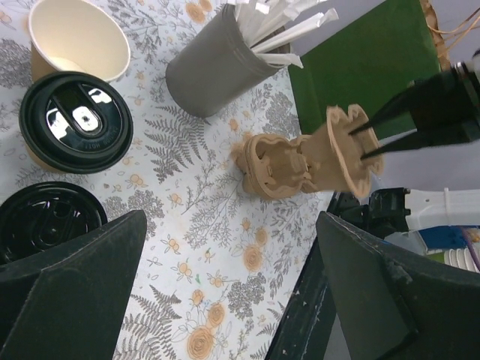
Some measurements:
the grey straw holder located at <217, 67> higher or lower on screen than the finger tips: higher
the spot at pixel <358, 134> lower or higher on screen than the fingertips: higher
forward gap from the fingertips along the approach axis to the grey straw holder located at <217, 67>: 27 cm
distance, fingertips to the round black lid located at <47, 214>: 20 cm
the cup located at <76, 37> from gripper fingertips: 29 cm
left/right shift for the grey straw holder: 2 cm left
